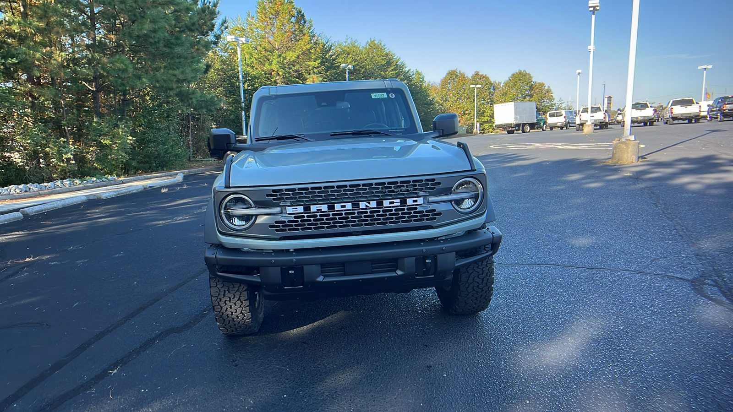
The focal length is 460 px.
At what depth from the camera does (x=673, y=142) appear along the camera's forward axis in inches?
731

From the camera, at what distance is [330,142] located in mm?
3924

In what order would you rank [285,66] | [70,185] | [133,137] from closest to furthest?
1. [70,185]
2. [133,137]
3. [285,66]

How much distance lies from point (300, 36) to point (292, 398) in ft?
170

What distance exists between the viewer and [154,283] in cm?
487

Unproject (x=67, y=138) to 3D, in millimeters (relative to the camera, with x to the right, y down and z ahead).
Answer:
(-10276, -2307, 15922)

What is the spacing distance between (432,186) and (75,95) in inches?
700

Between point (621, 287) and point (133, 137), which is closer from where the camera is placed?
point (621, 287)

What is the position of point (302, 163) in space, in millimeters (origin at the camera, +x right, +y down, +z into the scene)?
(-424, -284, 3072)

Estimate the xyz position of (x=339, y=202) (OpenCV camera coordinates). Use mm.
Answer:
(-166, -21, 2861)

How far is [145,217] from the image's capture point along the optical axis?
8883 mm

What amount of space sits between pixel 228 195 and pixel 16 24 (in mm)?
14259

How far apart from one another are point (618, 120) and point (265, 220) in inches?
2225

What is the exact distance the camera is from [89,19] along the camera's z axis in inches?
603

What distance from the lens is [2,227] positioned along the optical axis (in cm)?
846

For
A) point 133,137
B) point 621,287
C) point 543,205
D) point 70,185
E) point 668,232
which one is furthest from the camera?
point 133,137

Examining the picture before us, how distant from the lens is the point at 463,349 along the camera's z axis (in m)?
3.15

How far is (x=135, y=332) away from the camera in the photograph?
3.68 m

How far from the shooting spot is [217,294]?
10.4 feet

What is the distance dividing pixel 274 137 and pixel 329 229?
172 centimetres

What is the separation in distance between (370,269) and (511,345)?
3.86ft

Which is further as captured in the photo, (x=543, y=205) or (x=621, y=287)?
(x=543, y=205)

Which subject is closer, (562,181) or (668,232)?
(668,232)
